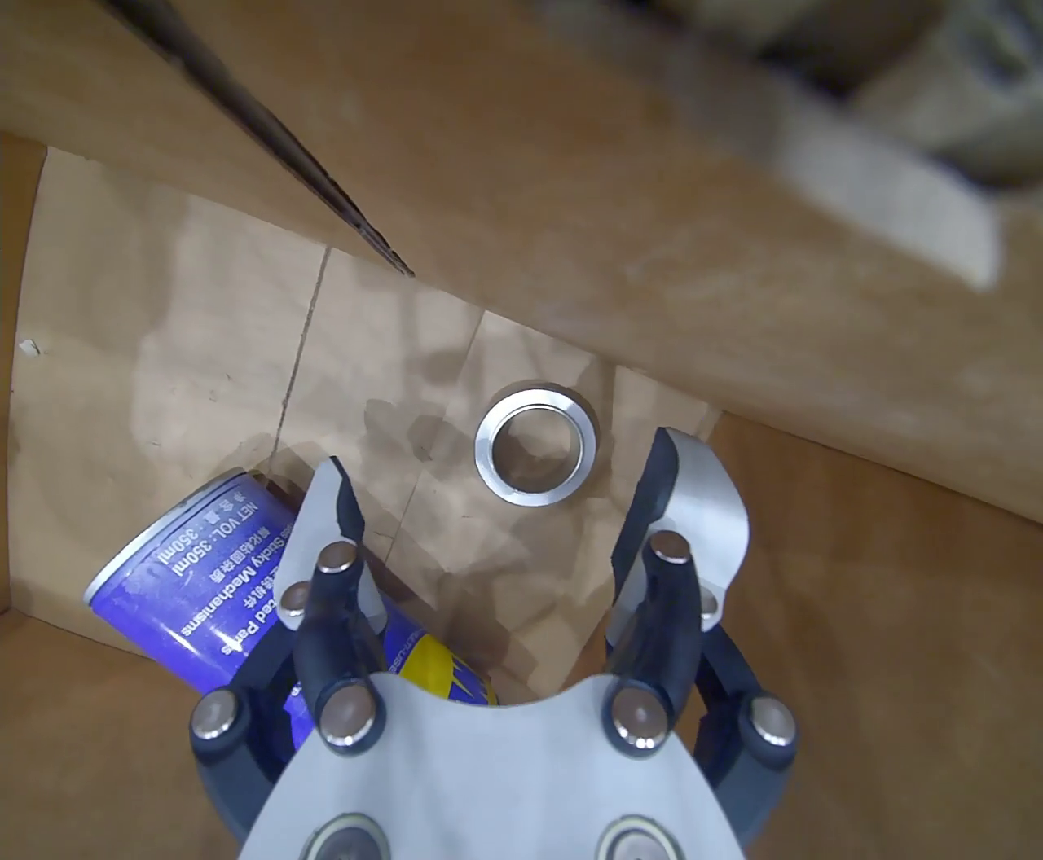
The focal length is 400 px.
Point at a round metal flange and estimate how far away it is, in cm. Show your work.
Pixel: (556, 401)
Edge pixels: (474, 447), (596, 447)
Size in pixels = 596 − 474 = 122 px
Actual size ≈ 5.5 cm
Distance from the camera = focal length × actual size / size in pixels = 400 × 5.5 / 122 = 18.0 cm
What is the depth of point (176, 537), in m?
0.12
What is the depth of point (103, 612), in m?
0.12
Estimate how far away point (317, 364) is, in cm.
16.8
